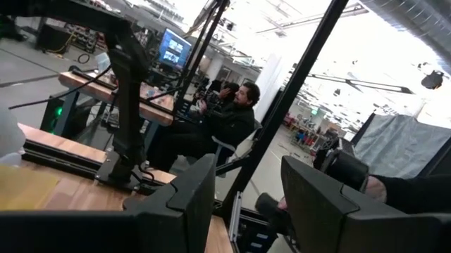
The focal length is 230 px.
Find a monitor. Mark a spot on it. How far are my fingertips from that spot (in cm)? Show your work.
Where the fingertips would meet: pixel (248, 168), depth ≈ 11.0 cm
Monitor: pixel (174, 46), depth ≈ 292.0 cm
Ahead = object depth − fingertip depth = 292.0 − 11.0 = 281.0 cm
Right of the fingertips ≈ -68.3 cm
Down from the fingertips ≈ -108.0 cm
Straight-line distance = √(ahead² + right² + down²) = √(281.0² + (-68.3)² + (-108.0)²) = 308.7 cm
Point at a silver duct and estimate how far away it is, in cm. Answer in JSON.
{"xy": [420, 17], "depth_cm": 237.4}
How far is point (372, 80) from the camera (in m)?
4.223
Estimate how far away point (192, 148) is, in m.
2.094
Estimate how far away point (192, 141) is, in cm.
207.7
